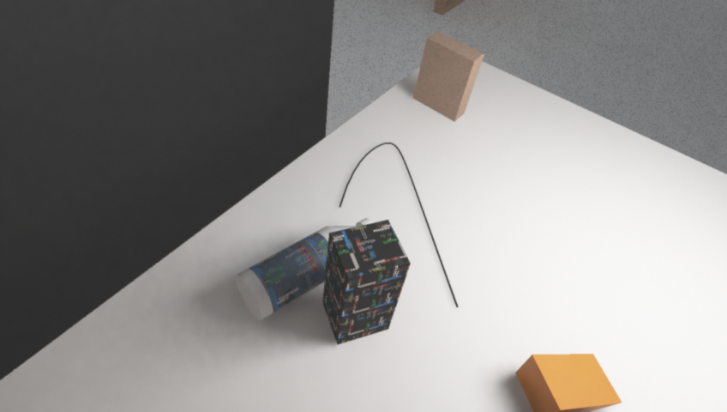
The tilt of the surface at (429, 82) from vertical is 0°.
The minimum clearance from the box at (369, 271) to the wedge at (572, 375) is 16 cm.
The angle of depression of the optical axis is 49°.
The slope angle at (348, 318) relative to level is 90°.
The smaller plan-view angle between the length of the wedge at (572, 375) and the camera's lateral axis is 15°.
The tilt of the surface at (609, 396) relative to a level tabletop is 25°.
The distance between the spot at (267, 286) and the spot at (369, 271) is 14 cm.
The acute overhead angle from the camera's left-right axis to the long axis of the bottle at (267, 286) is 39°.
